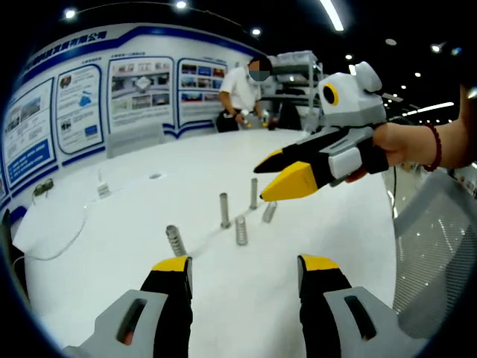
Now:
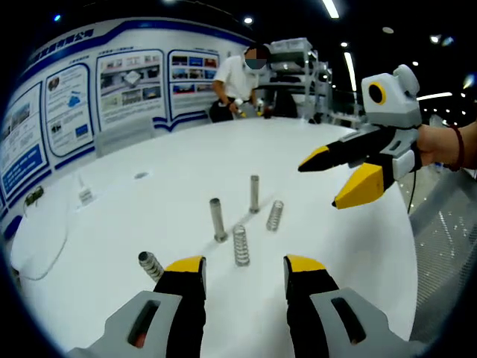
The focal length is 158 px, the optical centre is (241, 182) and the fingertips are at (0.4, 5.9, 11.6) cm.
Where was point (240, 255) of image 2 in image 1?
[241, 239]
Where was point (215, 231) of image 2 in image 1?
[221, 220]
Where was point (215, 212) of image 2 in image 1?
[223, 204]
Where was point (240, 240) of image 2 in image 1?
[241, 228]
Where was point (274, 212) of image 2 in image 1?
[269, 209]
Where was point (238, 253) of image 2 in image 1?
[240, 238]
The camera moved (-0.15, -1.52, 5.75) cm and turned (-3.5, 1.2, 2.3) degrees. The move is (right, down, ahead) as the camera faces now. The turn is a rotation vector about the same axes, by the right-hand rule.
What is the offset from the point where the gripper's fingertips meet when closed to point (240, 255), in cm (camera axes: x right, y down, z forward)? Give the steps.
Same point in image 1: (241, 239)
Lens distortion: too large to triangulate
Depth by eye: about 15.9 cm
Right of the camera: about -0.1 cm
Down from the camera: about 7.9 cm
Offset = (right, down, depth) - fingertips = (-0.1, 7.9, 15.9) - (0.4, 5.9, 11.6) = (-0.5, 2.0, 4.3) cm
Is that point where the fingertips would close? no
